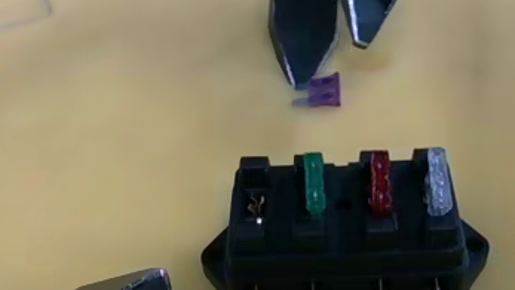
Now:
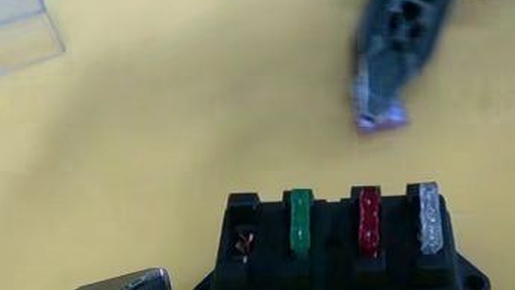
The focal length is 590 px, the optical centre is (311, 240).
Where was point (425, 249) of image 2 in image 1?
[433, 210]
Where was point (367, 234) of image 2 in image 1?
[379, 196]
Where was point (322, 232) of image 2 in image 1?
[333, 194]
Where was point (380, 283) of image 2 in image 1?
[391, 243]
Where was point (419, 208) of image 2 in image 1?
[427, 172]
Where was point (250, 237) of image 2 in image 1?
[261, 199]
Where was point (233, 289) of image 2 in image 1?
[249, 248]
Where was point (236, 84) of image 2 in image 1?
[231, 49]
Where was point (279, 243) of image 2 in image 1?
[292, 205]
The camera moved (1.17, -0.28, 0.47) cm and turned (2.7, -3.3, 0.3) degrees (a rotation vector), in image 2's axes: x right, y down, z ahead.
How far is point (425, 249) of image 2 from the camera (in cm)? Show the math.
In image 1: (433, 210)
Lens distortion: small
Corrected for the turn = (433, 210) rotated by (-2.7, 3.3, -0.3) degrees = (469, 237)
Disparity in x = 469 - 425 = 44 px
Pixels from centre = 469 - 311 = 158 px
Depth = (focal length * move right - pixels from centre * move ahead) / disparity = (590 * 1.17 - 158 * 0.47) / 44 = (690.3 - 74.26) / 44 = 616.04 / 44 = 14.0 cm
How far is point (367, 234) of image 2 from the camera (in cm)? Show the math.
In image 1: (379, 196)
Lens distortion: small
Corrected for the turn = (379, 196) rotated by (-2.7, 3.3, -0.3) degrees = (413, 223)
Disparity in x = 413 - 367 = 46 px
Pixels from centre = 413 - 311 = 102 px
Depth = (focal length * move right - pixels from centre * move ahead) / disparity = (590 * 1.17 - 102 * 0.47) / 46 = (690.3 - 47.94) / 46 = 642.36 / 46 = 14.0 cm
